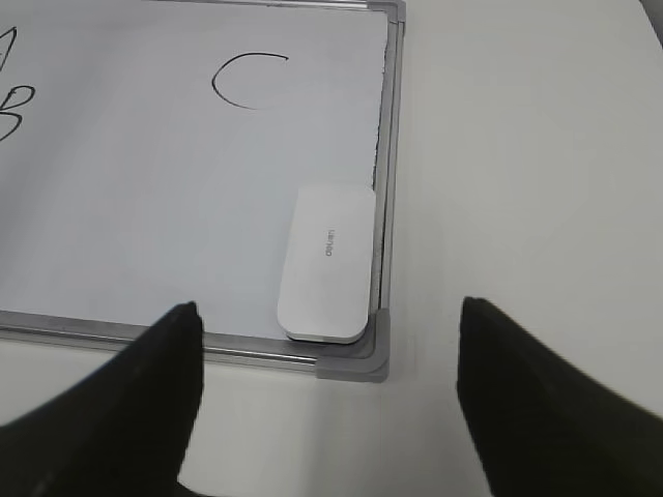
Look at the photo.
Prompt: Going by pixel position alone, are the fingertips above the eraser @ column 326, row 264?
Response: No.

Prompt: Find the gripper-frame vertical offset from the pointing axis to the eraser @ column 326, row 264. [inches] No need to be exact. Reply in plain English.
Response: In the gripper's own frame, the vertical correction needed to align with the eraser @ column 326, row 264 is 4 in down.

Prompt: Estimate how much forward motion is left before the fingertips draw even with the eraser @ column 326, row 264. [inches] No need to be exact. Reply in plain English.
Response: For the fingertips to be even with the eraser @ column 326, row 264, the arm must advance 8 in.

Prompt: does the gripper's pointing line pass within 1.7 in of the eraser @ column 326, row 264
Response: no

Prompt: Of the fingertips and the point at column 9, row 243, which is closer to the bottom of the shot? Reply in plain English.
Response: The fingertips are closer to the bottom edge than the point at column 9, row 243.

